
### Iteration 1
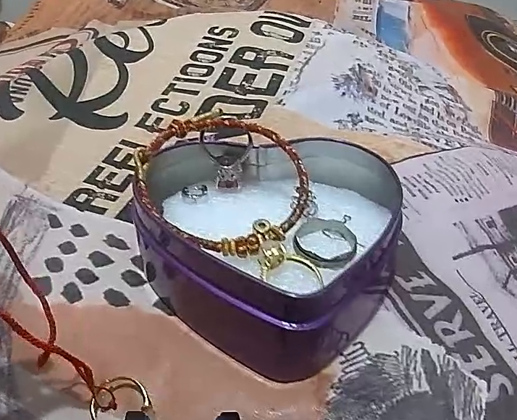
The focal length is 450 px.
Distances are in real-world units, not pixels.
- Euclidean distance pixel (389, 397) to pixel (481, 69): 21 in

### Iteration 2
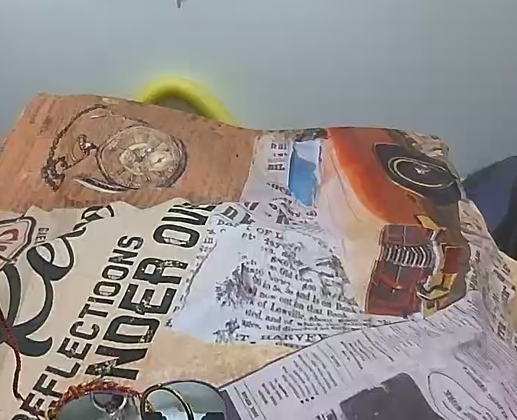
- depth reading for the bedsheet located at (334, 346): 12 in
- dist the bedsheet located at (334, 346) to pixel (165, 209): 9 in
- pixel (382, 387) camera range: 10 in
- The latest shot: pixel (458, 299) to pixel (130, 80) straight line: 51 in
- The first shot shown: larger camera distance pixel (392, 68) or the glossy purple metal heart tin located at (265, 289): Pixel (392, 68)
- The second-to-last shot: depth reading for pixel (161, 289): 6 in
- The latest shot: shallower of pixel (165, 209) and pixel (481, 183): Pixel (165, 209)
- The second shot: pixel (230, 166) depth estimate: 26 in
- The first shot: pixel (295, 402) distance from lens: 5 in
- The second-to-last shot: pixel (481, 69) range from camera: 21 in
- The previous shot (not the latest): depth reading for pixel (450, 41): 22 in
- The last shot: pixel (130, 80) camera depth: 56 in
